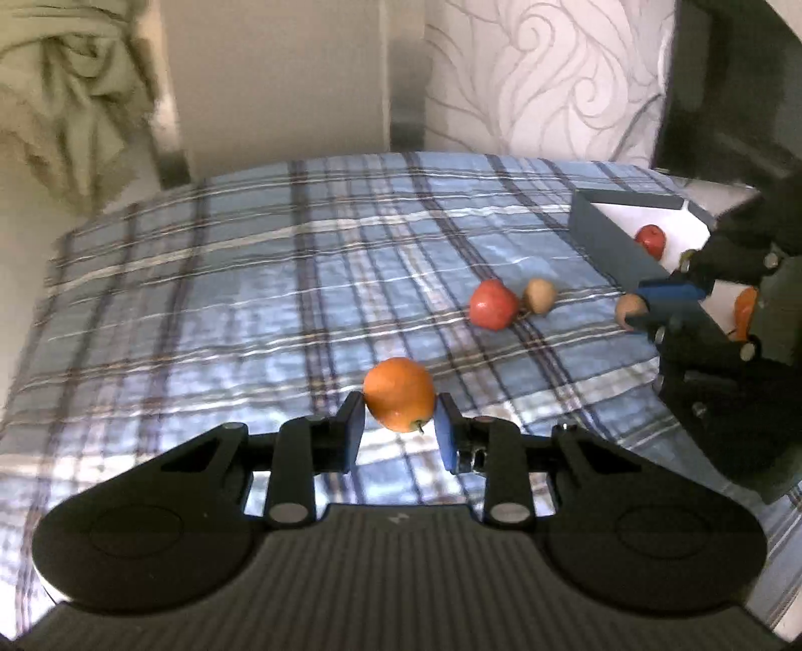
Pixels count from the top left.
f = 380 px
In 'the orange @ x=399, y=389 is ___ the camera than the red round fruit @ x=494, y=306', which phrase, closer to or farther from, would make the sentence wrong? Answer: farther from
Hit the plaid cloth @ x=249, y=297 sideways toward the farthest side edge of the frame. Which way is that, right or left? Answer: right
If the tan round fruit @ x=539, y=295 tows the orange @ x=399, y=389 behind it, which way is the pair heading in the image, left or right? Answer: right
Suppose a depth sensor read the orange @ x=399, y=389 as exactly as far away as the tan round fruit @ x=539, y=295, and the reading for the tan round fruit @ x=539, y=295 was accurate. Was the reading for the orange @ x=399, y=389 too high or too low? Answer: too high
